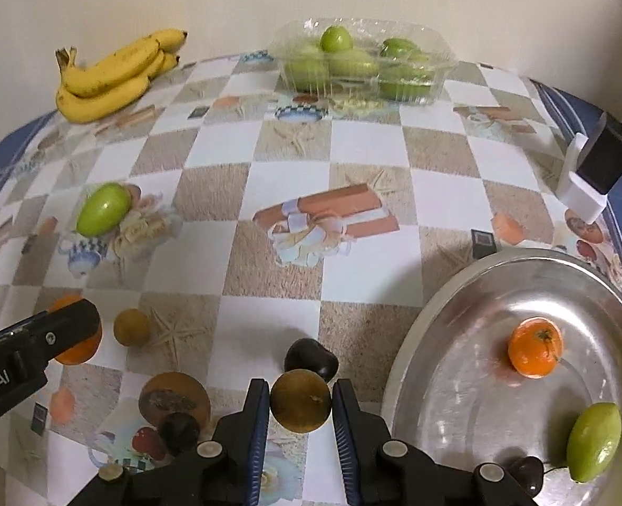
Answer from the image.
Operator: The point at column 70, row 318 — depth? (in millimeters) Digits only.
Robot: 114
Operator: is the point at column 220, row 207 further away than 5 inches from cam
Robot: Yes
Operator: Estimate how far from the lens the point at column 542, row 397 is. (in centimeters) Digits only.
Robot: 15.7
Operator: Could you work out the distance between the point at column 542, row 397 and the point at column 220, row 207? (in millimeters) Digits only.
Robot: 275
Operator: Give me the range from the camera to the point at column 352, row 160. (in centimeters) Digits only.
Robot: 26.5
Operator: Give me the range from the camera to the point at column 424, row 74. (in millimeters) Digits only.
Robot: 272
